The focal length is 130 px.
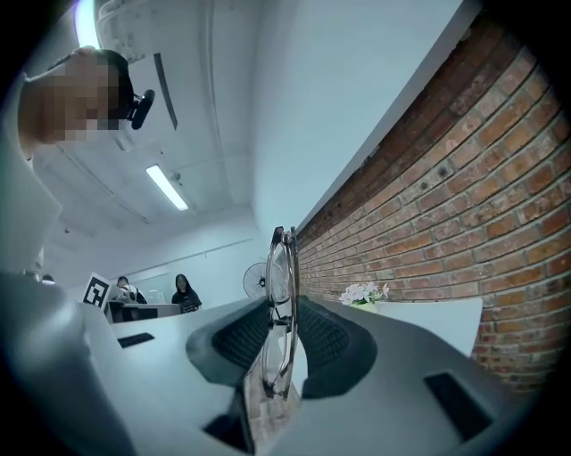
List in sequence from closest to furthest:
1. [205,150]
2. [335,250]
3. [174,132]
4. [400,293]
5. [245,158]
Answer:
[400,293], [335,250], [174,132], [205,150], [245,158]

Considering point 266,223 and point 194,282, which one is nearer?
point 266,223

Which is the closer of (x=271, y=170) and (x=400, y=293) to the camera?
(x=400, y=293)

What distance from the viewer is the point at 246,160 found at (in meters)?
2.120

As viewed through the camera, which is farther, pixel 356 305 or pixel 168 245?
pixel 168 245

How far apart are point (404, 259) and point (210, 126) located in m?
2.347

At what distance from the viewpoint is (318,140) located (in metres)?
0.587

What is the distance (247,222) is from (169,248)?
2.039 metres

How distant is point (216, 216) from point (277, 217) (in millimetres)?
2240

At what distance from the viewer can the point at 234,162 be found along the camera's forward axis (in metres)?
2.071

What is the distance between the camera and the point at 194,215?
2.976 metres

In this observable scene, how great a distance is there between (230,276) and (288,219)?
2.233 meters

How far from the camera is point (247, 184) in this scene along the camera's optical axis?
8.866 ft

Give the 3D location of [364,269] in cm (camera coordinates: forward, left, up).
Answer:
(71.0, -46.0, -22.7)

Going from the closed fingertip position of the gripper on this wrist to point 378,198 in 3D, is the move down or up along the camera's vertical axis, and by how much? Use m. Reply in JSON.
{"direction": "up", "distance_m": 0.200}

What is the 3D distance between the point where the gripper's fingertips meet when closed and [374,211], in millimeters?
648

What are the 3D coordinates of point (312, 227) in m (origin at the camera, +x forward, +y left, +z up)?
(1.161, -0.235, 0.027)

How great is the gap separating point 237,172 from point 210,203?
113.3 centimetres

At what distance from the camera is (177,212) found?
2880 millimetres

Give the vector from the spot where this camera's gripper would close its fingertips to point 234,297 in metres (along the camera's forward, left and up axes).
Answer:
(2.507, 1.092, -1.367)

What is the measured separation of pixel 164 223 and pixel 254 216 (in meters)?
2.368

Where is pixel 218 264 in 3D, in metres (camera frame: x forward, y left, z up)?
(2.769, 1.499, -0.763)

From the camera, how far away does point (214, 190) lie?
2540mm

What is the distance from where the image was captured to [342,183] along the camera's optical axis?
636 millimetres

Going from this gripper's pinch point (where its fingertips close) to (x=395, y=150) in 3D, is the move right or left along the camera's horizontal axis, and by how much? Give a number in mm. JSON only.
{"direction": "right", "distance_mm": 428}

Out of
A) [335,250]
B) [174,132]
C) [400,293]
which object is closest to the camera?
[400,293]

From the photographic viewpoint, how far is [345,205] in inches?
29.07
